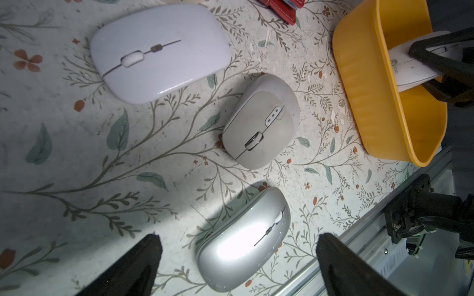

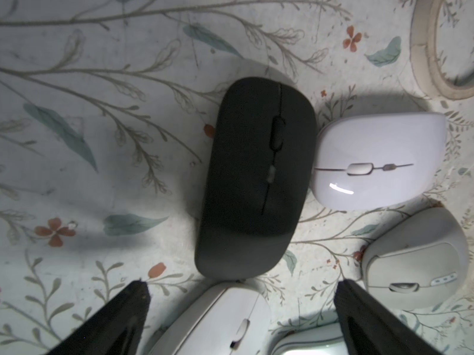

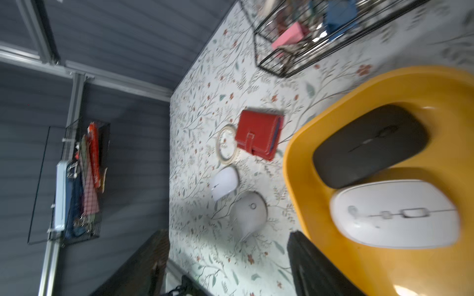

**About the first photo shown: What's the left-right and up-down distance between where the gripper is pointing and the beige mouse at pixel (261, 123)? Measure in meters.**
0.023 to the right, 0.038 up

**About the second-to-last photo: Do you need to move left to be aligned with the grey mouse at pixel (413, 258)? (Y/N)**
N

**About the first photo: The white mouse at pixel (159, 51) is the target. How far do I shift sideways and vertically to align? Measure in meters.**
0.057 to the left, 0.092 up

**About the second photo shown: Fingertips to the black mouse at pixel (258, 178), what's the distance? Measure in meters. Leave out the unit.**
0.051

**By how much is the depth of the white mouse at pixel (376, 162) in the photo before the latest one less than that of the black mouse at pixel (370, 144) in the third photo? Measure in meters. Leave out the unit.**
0.060

